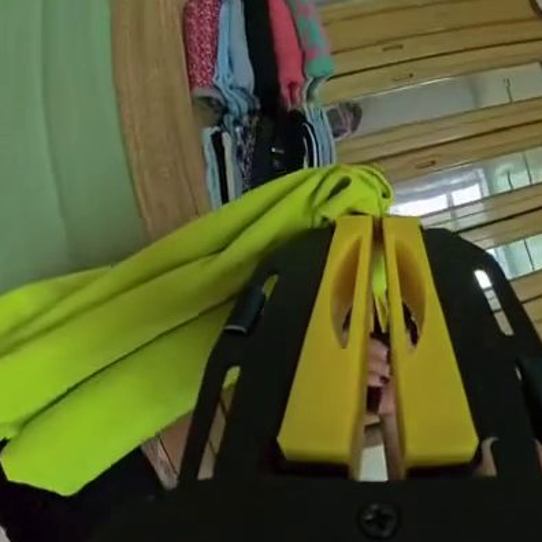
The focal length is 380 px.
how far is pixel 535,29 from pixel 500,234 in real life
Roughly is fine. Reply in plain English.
They're about 97 cm apart.
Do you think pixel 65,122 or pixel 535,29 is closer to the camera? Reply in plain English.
Pixel 65,122, I think.
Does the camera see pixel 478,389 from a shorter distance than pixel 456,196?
Yes
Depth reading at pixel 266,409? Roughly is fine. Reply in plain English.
Somewhere near 7 cm.
